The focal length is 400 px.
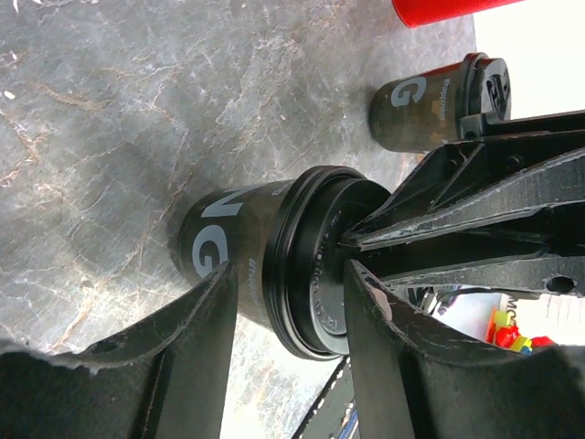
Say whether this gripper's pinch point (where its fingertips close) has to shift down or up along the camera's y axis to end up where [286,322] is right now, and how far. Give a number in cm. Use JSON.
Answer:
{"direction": "down", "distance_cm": 2.1}

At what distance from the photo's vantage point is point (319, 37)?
0.30 meters

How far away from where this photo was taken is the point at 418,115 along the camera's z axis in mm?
329

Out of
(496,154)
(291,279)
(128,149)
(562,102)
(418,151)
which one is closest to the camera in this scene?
(291,279)

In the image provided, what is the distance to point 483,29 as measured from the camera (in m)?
0.61

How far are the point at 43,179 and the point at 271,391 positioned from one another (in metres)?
0.21

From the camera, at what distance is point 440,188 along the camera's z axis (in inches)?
6.96

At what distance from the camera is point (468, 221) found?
15.0 centimetres

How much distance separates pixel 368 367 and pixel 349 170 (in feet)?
0.34

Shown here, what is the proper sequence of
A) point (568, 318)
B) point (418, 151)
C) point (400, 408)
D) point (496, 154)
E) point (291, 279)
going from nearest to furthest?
point (400, 408)
point (291, 279)
point (496, 154)
point (418, 151)
point (568, 318)

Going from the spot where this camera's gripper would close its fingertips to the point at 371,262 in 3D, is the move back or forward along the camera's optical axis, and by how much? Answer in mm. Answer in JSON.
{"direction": "forward", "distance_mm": 24}

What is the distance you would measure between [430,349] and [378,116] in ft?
1.04

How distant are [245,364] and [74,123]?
184 millimetres

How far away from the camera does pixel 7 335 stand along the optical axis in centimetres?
16.4

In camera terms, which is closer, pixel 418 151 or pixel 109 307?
pixel 109 307

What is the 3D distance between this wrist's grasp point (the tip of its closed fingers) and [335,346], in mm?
45

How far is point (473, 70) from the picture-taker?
0.30 meters

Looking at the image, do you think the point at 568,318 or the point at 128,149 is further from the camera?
the point at 568,318

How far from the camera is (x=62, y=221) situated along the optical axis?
0.18m

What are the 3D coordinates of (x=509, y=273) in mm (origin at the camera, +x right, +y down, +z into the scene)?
(86, 22, 155)

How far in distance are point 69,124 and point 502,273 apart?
19.5cm

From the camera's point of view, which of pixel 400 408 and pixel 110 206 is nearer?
pixel 400 408

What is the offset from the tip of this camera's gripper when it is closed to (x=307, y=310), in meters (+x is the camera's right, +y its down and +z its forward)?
(0.007, 0.016, 0.004)

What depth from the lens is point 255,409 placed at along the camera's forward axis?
28.3 cm

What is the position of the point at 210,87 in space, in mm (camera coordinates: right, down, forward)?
(-48, -78, 232)

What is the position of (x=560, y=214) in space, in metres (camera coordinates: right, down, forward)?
(0.111, -0.002, 0.162)

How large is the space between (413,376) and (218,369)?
6.2cm
